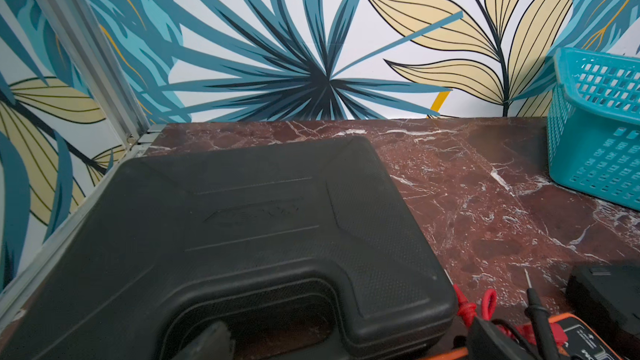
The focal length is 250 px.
(1) Give me the side offset to the basket at [610, 130], measured from the fingertips. Use cm.
Solution: 26.3 centimetres right
(2) How much up-down offset separates the basket at [610, 130] from the TCP's approach line in the tool frame? Use cm.
Solution: 2.6 centimetres up
(3) How far from the camera would you say the basket at [610, 130] is? Use cm.
Solution: 25.0 centimetres
